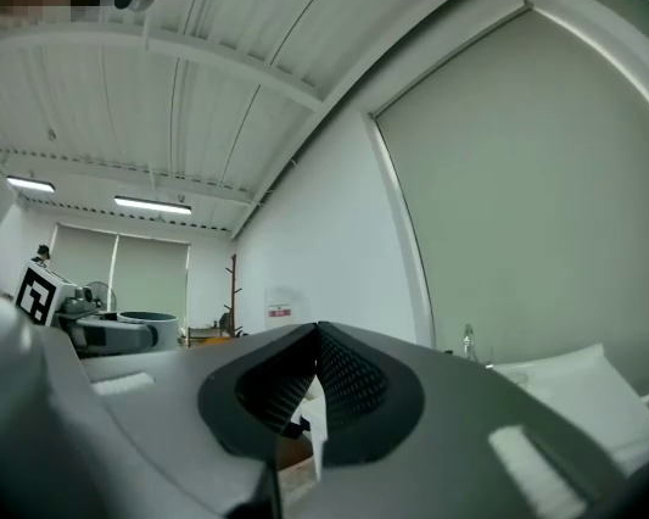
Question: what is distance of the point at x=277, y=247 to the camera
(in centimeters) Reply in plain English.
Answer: In this image, the depth of the point at x=277, y=247 is roughly 224.6 cm.

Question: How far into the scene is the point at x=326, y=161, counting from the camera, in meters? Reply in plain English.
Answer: The range from the camera to the point at x=326, y=161 is 1.535 m.

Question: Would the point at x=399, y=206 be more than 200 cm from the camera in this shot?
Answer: No

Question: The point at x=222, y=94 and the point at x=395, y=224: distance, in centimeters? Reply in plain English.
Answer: Measured point to point, the point at x=222, y=94 and the point at x=395, y=224 are 189.3 cm apart.

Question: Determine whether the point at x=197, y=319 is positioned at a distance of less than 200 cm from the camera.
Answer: No

